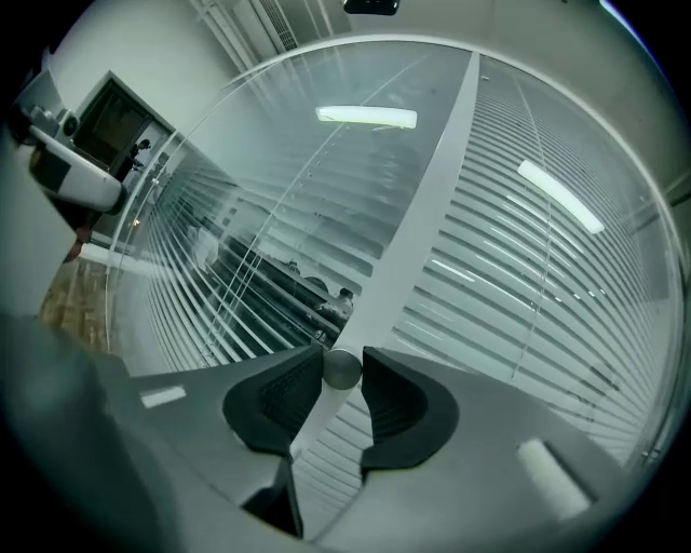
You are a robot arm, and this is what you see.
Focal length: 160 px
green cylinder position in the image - Not in this picture
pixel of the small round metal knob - <343, 369>
